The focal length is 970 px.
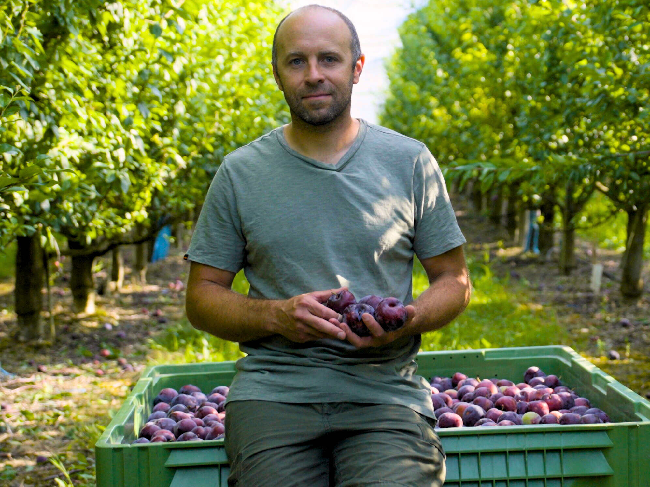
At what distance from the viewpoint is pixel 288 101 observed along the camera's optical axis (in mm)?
2747

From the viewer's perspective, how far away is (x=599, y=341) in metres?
8.49

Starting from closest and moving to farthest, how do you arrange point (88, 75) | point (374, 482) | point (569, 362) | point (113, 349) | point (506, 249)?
point (374, 482), point (569, 362), point (88, 75), point (113, 349), point (506, 249)

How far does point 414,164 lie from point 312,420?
2.69 ft

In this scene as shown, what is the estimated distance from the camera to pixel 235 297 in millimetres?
2756

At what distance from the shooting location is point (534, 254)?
16647 millimetres

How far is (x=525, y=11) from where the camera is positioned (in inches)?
458

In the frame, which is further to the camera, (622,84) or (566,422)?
(622,84)

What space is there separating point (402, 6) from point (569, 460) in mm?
22477

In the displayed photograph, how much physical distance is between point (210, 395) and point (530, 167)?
2637 millimetres

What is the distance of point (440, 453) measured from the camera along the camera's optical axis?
2.50m

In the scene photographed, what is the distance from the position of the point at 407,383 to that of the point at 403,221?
1.53ft

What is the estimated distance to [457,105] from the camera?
15.9 metres

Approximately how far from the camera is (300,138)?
288 cm

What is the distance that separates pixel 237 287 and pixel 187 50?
4111 millimetres

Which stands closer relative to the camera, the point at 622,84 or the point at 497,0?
the point at 622,84

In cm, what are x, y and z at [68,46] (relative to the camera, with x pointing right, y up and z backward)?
(-130, 101, -516)

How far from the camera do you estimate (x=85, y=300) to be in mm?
11645

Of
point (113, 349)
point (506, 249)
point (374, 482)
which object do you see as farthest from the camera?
point (506, 249)

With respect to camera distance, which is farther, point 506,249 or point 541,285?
point 506,249

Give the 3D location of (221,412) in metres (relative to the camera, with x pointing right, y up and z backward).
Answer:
(-0.34, -0.56, -3.29)

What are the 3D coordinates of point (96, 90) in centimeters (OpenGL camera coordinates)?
(-140, 95, -622)

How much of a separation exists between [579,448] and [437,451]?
400 millimetres
